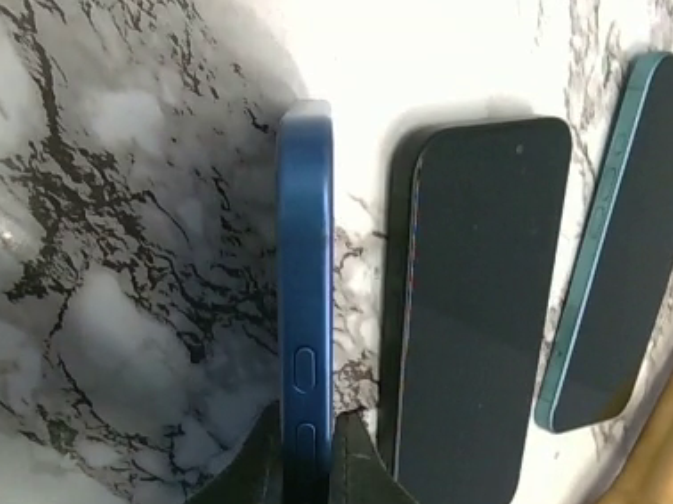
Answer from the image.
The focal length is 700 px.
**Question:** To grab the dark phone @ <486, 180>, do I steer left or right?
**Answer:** From the hand's current position, the dark phone @ <486, 180> is to the right.

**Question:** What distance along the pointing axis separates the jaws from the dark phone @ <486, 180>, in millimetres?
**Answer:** Only counting the approach direction, the dark phone @ <486, 180> is forward of the fingertip plane by 76mm.

